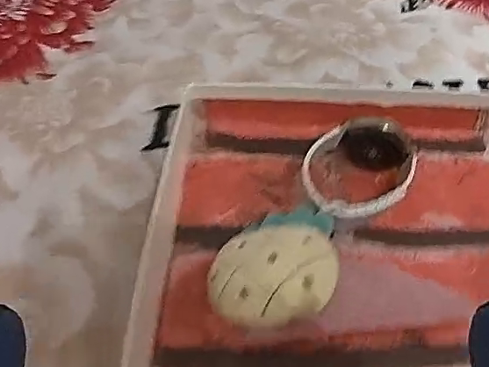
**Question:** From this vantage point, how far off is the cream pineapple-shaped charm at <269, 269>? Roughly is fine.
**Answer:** 23cm

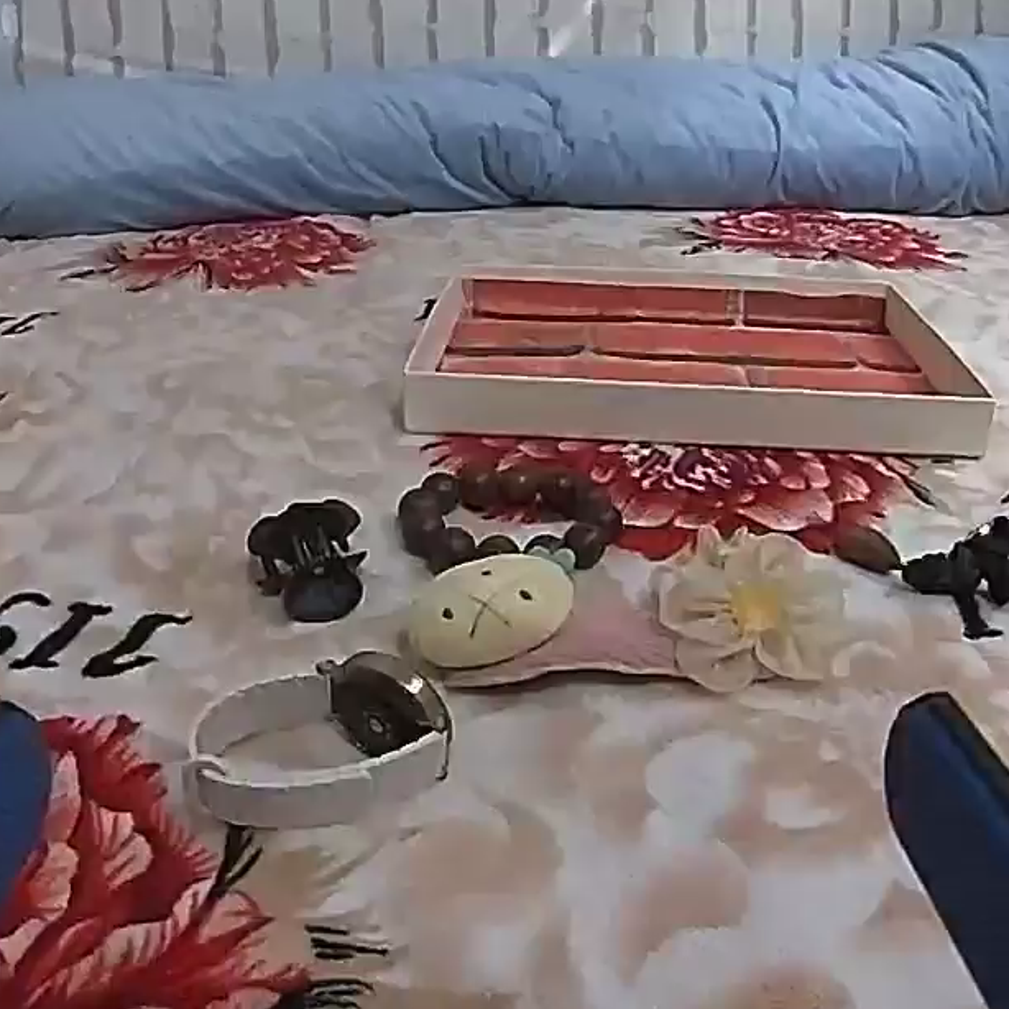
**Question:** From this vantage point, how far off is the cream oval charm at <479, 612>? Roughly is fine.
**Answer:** 34cm

